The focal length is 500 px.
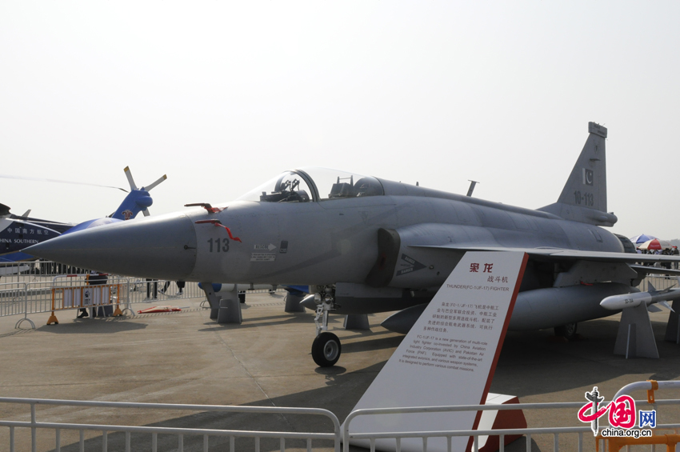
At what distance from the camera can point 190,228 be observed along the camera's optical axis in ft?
19.6

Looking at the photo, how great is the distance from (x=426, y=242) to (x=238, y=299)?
6232mm

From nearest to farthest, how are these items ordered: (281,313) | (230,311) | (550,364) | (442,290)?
(442,290) → (550,364) → (230,311) → (281,313)

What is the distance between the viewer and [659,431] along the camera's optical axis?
4.44m

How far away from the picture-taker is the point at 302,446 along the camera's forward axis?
429 centimetres

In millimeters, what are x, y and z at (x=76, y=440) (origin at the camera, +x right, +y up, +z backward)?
(-2343, -1906, -4422)

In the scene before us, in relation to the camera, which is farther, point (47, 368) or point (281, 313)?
point (281, 313)

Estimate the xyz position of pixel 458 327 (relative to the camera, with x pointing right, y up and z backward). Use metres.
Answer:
(0.98, -0.84, -4.14)

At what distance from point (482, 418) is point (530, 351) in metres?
5.06

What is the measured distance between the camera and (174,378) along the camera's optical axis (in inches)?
266

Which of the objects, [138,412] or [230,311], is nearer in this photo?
[138,412]

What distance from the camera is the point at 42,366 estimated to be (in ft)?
24.4

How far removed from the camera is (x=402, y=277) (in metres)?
7.70

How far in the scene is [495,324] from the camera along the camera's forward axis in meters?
3.87

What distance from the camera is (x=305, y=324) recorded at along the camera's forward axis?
12250 mm

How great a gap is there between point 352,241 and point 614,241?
28.9 feet

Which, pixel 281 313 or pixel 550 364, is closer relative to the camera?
pixel 550 364

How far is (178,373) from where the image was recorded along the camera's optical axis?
7039 millimetres

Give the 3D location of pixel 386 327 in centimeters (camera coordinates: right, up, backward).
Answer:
(72, -157, -767)

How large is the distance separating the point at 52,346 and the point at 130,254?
5.18 meters

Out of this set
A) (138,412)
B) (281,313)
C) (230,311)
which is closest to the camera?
(138,412)

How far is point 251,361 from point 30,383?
2970 millimetres

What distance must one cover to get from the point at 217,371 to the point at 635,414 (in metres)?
5.57
